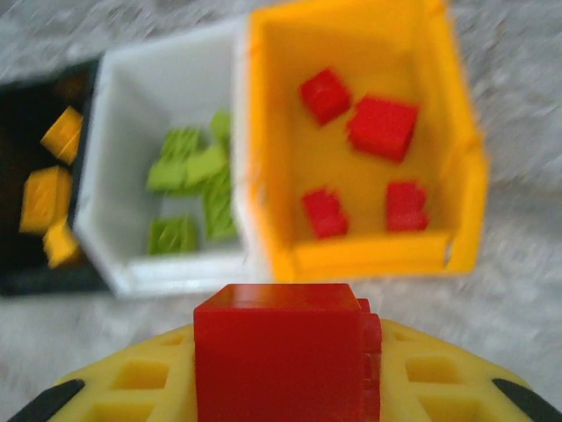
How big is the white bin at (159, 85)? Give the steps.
Real size: about 18.5 cm
Endpoints: (152, 41), (175, 293)
Size in the image = sqrt((175 - 152)^2 + (293 - 41)^2) = 253 px
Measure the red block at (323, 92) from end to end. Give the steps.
Real size: about 3.5 cm
Endpoints: (313, 77), (338, 115)
Size in the image = sqrt((338 - 313)^2 + (115 - 77)^2) = 45 px
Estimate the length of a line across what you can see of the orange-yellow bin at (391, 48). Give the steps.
Real size: about 12.2 cm
Endpoints: (249, 143), (480, 132)
Size in the image = sqrt((480 - 249)^2 + (143 - 132)^2) = 231 px
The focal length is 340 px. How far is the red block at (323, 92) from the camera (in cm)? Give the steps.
Distance from the camera = focal length * real size / size in the image = 340 * 3.5 / 45 = 26.4 cm
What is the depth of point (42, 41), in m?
0.421
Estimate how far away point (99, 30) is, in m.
0.397
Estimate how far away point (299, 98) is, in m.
0.289
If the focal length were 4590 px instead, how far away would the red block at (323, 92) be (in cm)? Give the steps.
Distance from the camera = focal length * real size / size in the image = 4590 * 3.5 / 45 = 357.0 cm
